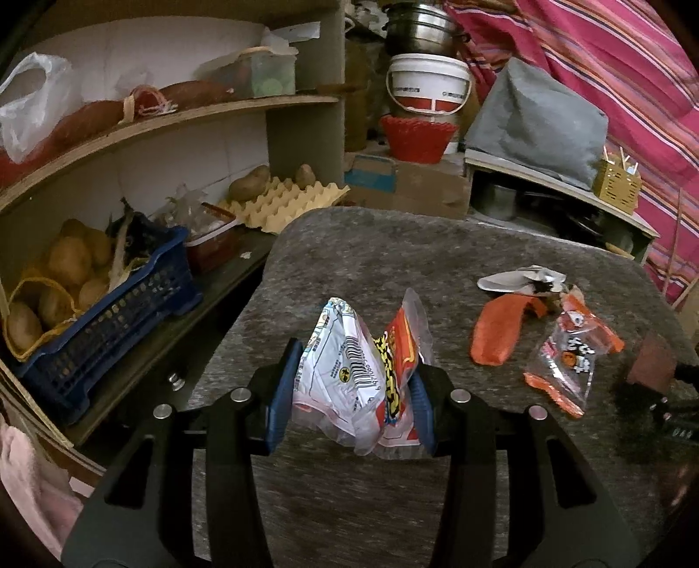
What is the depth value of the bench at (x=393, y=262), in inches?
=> 12.7
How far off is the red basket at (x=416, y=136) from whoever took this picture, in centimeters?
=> 65.4
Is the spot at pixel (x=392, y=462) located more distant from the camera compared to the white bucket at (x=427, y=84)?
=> no
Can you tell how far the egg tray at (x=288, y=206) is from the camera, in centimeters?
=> 63.2
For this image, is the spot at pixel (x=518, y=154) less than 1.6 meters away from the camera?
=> yes
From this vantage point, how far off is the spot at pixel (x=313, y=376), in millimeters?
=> 100
